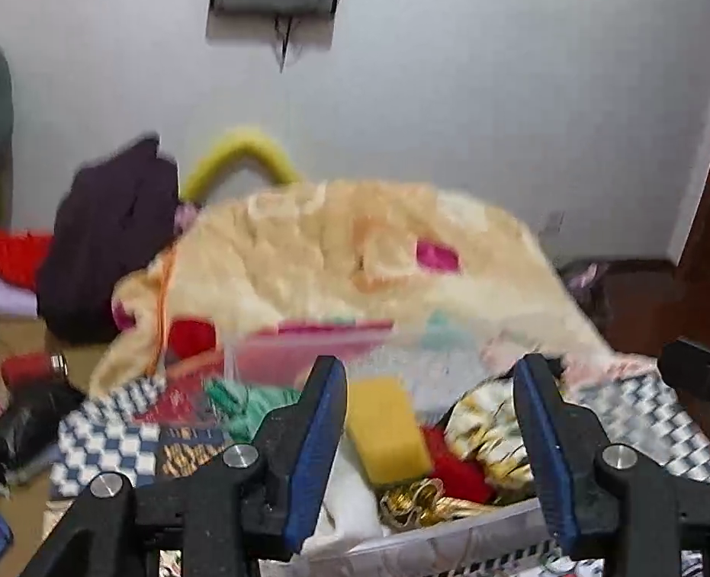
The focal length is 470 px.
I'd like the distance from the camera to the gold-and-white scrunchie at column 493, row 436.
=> 0.252 m
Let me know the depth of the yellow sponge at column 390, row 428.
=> 0.226 m
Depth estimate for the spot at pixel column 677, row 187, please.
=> 1.902 m
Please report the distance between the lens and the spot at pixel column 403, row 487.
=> 0.220 m
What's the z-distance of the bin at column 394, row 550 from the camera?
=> 0.200 m
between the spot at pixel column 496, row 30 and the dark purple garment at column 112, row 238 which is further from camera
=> the spot at pixel column 496, row 30
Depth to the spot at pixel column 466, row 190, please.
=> 1.725 m
